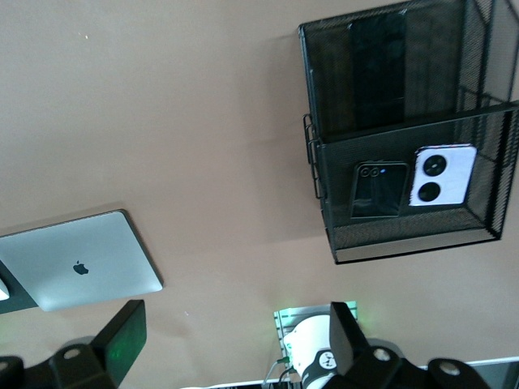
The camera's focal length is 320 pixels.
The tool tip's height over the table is 41 centimetres.
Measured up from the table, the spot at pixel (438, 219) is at 9 centimetres.
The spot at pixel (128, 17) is 0 centimetres above the table.
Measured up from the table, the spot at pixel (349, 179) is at 14 centimetres.
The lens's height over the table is 53 centimetres.
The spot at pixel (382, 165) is 14 centimetres above the table.
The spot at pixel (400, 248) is 14 centimetres above the table.
